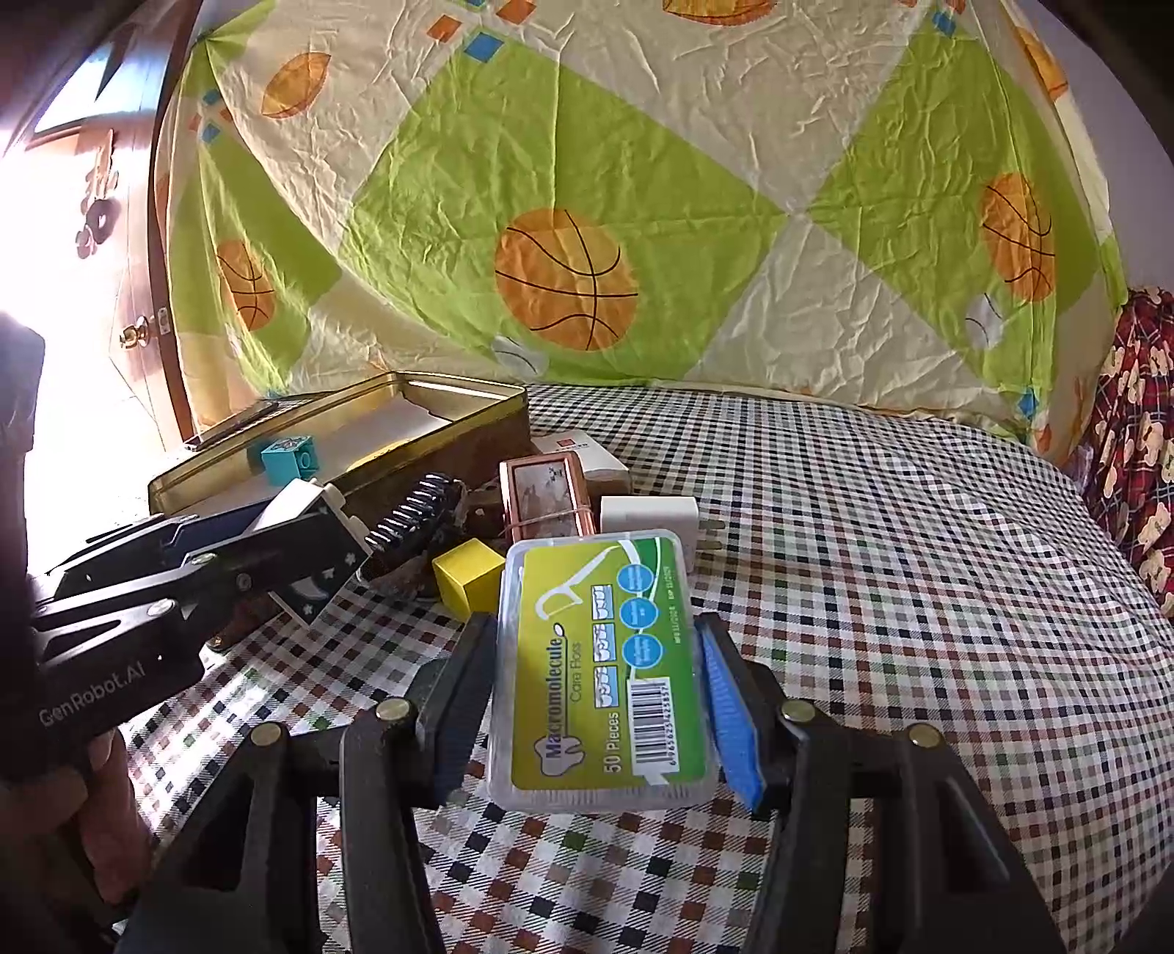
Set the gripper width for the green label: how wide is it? 4.2 centimeters
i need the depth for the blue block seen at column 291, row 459 29.7 centimeters
